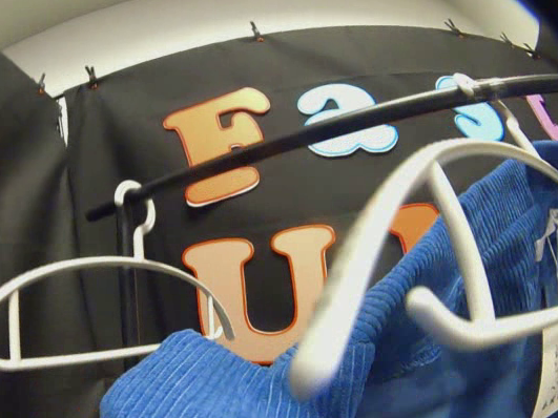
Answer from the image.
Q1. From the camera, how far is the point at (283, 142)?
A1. 26.2 cm

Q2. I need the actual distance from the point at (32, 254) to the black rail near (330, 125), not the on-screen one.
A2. 61.2 cm

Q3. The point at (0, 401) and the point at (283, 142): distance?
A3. 59.6 cm

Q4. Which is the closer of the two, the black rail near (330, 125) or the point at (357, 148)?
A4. the black rail near (330, 125)

